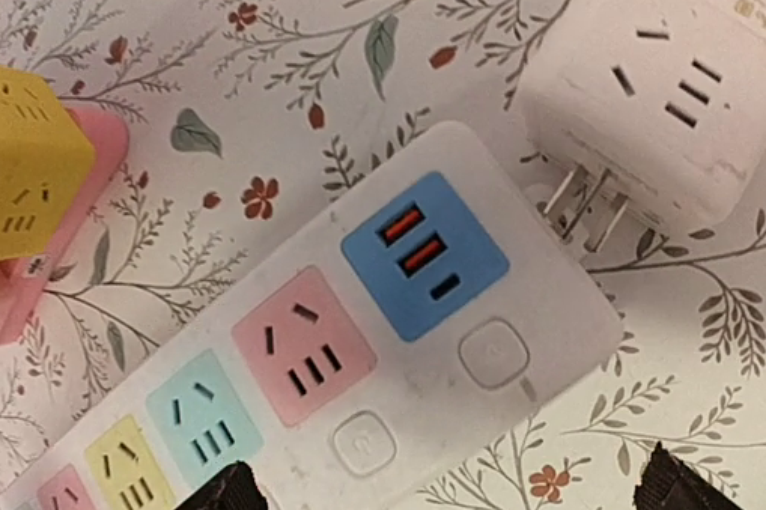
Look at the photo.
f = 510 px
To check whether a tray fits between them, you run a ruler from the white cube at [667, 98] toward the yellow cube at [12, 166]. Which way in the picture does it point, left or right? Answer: left
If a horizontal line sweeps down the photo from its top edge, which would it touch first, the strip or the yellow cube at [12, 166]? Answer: the yellow cube
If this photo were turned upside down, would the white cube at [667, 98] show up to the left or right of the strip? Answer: left
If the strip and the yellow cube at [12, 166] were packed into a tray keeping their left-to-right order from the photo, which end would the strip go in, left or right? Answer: right
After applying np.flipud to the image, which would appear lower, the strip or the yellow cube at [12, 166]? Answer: the yellow cube
